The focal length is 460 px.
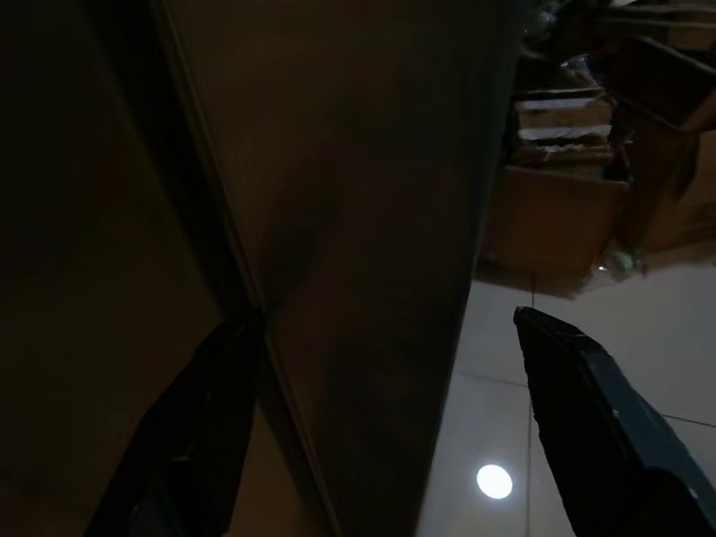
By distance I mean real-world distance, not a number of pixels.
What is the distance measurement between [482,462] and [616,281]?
1.663 ft

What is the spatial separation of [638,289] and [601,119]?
15.34 inches

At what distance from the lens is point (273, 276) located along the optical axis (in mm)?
103

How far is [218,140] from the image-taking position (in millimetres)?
80

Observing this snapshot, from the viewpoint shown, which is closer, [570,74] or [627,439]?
[627,439]

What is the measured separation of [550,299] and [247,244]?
1011 mm

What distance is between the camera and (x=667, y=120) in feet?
2.775

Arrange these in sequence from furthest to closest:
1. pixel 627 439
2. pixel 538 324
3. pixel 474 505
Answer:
pixel 474 505 > pixel 538 324 > pixel 627 439

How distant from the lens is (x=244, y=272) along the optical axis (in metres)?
0.100

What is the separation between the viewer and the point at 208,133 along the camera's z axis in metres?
0.078

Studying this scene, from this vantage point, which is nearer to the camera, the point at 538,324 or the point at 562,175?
the point at 538,324

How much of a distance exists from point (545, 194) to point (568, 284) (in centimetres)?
24.3

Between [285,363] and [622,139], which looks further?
[622,139]

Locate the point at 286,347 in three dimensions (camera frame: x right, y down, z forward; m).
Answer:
(-0.020, 0.021, 0.118)

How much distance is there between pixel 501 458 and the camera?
2.734 ft

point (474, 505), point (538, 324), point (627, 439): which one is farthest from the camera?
point (474, 505)

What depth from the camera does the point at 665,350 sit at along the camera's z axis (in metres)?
0.906

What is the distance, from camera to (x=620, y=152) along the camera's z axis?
0.857m

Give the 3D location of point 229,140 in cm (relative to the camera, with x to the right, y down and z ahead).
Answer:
(-2.4, -2.3, 8.2)

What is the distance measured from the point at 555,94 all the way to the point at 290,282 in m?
0.948

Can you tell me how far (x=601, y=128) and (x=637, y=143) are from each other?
0.371 ft

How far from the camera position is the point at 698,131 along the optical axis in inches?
32.66

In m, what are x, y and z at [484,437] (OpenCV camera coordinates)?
(0.230, 0.320, 0.855)
